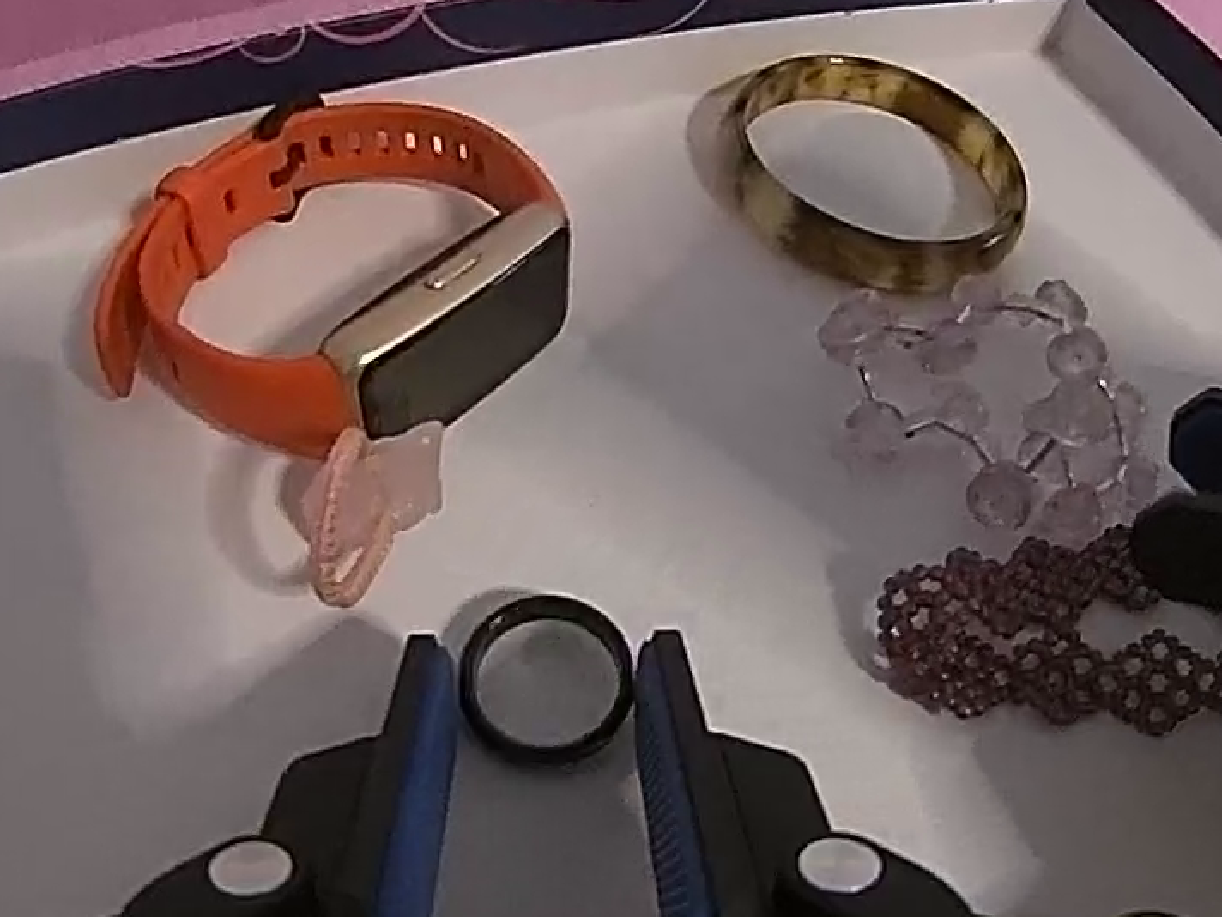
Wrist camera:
* **width across the orange watch (centimeters):** 6.6
* **depth to the white tray (centimeters):** 13.0
